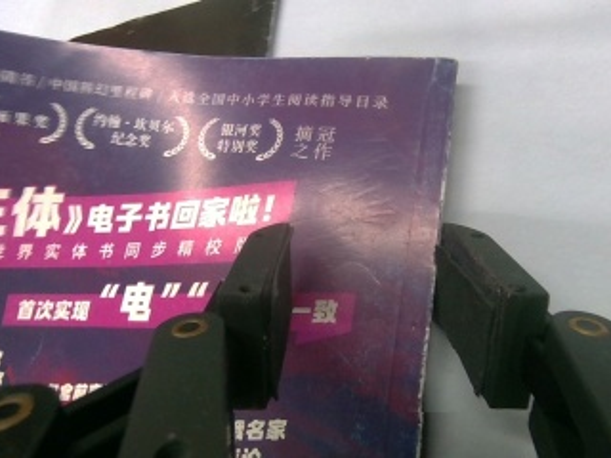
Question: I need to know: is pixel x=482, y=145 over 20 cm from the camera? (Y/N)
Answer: N

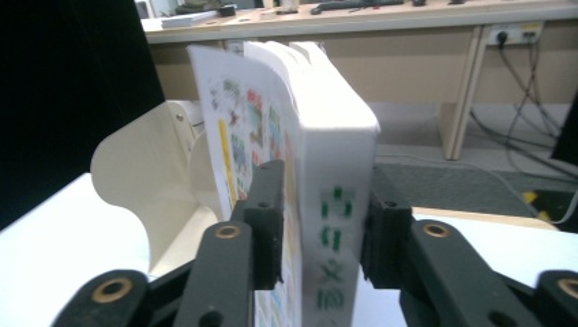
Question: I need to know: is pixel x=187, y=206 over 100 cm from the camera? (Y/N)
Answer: N

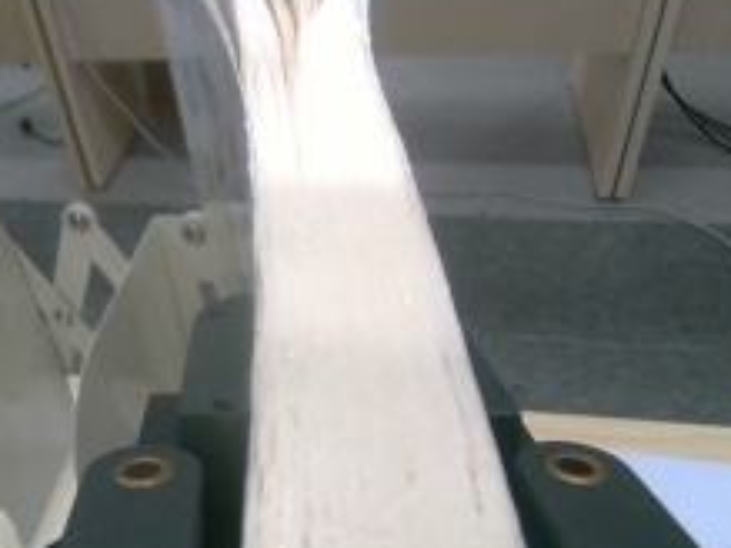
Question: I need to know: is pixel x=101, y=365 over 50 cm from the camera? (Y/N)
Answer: N

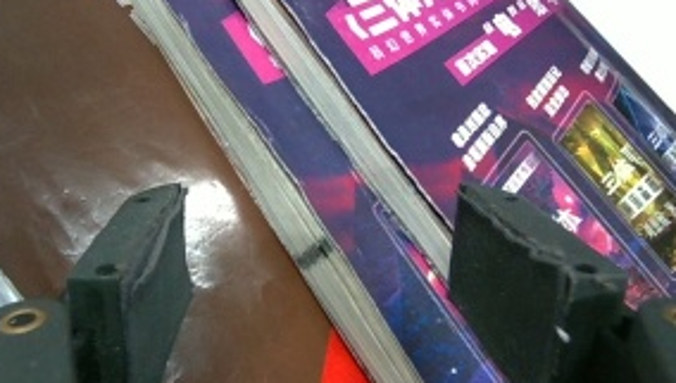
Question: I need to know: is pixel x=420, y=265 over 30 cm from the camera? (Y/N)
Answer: N

